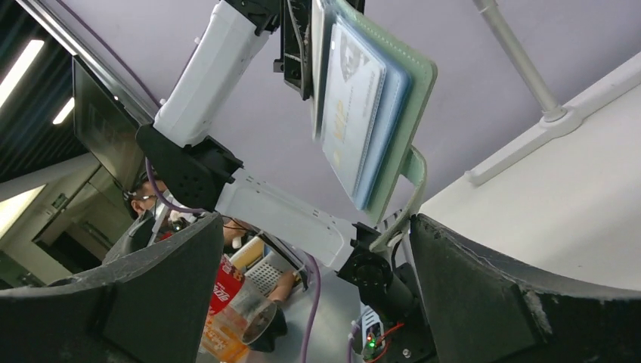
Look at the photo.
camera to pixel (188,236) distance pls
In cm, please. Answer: 11.2 centimetres or so.
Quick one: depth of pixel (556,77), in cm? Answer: That's 65.0 centimetres.
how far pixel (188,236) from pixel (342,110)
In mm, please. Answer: It comes to 114 millimetres.
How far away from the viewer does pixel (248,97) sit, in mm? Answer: Looks like 718 millimetres.
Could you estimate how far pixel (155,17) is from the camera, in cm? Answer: Maybe 68.6 centimetres.
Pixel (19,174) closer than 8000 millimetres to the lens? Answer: Yes.
